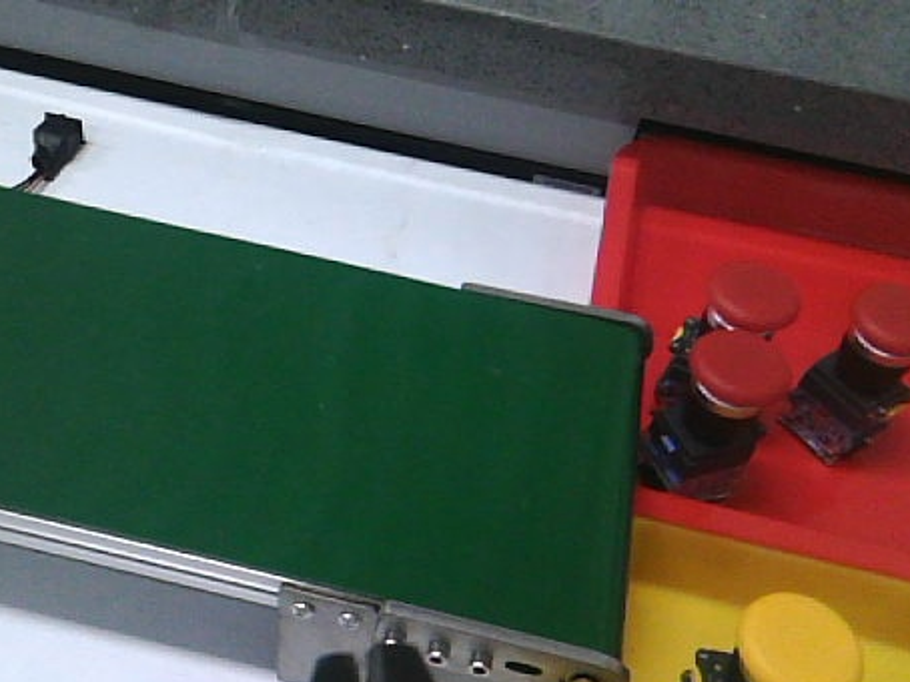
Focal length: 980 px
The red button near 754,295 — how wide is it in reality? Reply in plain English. About 35 mm across.
